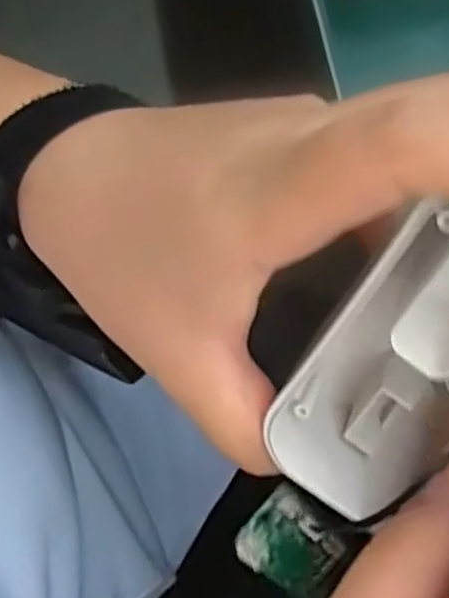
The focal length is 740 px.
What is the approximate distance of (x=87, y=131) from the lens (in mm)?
222

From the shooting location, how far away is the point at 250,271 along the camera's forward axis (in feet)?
0.60

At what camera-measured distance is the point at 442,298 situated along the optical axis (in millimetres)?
204

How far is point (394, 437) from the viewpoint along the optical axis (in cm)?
22.1

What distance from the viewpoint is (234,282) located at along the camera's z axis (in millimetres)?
186

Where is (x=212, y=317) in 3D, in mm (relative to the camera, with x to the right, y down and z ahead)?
(-3, 4, 195)

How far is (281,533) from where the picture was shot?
237 mm

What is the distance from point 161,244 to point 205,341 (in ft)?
0.10

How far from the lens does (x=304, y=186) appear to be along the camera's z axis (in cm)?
16.2

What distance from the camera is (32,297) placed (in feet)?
0.83

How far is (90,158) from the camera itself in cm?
21.4

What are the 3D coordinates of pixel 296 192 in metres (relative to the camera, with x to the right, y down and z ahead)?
(0.016, -0.024, 0.164)

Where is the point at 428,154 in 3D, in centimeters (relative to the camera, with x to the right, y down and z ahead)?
(4.2, -3.0, 14.5)
